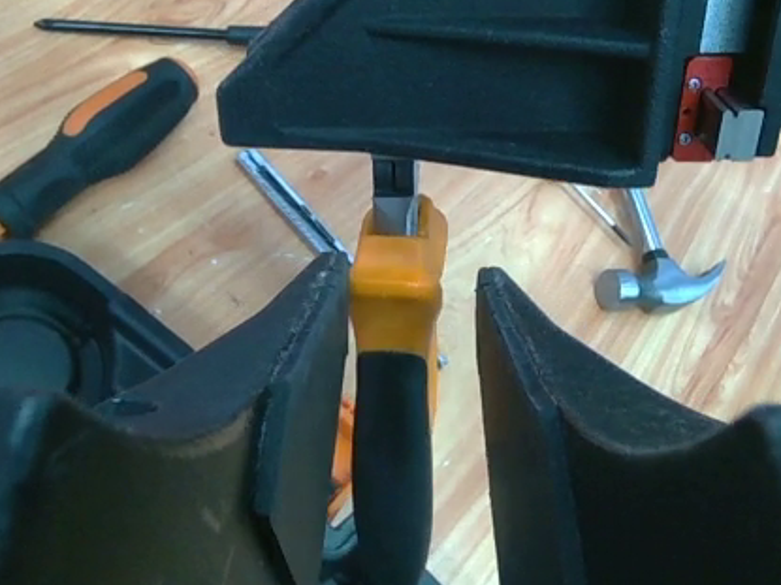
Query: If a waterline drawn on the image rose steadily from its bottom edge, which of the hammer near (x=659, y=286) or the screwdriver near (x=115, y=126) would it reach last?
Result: The screwdriver
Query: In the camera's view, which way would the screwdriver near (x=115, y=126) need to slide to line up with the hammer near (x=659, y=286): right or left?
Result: Right
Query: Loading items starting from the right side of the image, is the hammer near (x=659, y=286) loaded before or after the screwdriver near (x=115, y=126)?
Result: Before
